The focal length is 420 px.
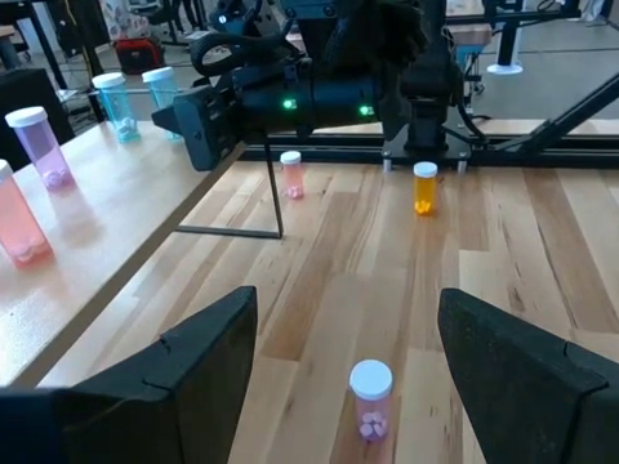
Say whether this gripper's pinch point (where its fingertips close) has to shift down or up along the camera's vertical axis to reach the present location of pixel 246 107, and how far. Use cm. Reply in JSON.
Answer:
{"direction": "up", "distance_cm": 10.9}

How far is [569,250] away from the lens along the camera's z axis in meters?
0.43

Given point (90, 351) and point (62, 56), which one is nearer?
point (90, 351)

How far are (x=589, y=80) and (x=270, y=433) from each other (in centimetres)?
329.3

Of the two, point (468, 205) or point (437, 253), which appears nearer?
point (437, 253)

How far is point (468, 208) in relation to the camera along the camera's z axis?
51.9 centimetres

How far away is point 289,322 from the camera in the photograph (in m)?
0.40

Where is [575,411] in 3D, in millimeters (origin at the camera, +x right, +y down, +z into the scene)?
(39, 26, 59)

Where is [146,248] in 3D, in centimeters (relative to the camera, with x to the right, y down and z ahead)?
(-10.5, 1.0, 27.1)

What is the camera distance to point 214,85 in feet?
0.96

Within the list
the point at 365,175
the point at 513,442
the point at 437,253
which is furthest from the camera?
the point at 365,175

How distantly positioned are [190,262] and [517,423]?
455mm

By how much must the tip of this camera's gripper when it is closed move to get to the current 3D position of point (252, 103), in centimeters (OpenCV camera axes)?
(-5.3, -11.1, 18.8)

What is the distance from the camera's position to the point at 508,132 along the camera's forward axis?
638 millimetres

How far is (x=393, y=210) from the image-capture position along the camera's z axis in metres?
0.53

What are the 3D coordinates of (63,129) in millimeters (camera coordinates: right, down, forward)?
(-1870, -780, 3198)

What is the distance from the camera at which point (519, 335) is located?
0.251ft

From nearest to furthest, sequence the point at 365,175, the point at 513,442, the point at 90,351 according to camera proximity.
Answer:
the point at 513,442 → the point at 90,351 → the point at 365,175

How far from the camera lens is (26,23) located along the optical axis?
3.43 metres

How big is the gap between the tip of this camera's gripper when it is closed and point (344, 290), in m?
0.32

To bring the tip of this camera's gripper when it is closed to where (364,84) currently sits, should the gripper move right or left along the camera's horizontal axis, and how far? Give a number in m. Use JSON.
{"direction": "right", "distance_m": 0.026}

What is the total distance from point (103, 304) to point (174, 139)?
21.7cm

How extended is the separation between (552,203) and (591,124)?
25.5 cm

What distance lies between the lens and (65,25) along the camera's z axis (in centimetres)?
358.6

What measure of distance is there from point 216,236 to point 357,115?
29.2 centimetres

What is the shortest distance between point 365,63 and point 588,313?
0.29 metres
